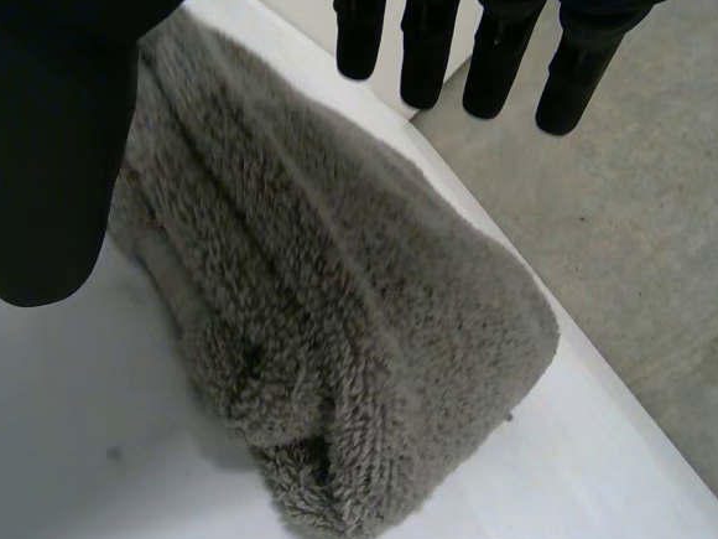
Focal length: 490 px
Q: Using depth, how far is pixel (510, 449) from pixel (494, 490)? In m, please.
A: Approx. 0.040 meters
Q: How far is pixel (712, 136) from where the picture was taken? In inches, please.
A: Approx. 25.0 inches
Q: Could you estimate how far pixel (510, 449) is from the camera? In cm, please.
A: Approx. 25.5 centimeters
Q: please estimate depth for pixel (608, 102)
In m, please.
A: Approx. 0.720 meters
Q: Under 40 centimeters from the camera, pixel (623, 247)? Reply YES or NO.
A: NO
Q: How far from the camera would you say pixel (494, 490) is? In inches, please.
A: Approx. 8.7 inches
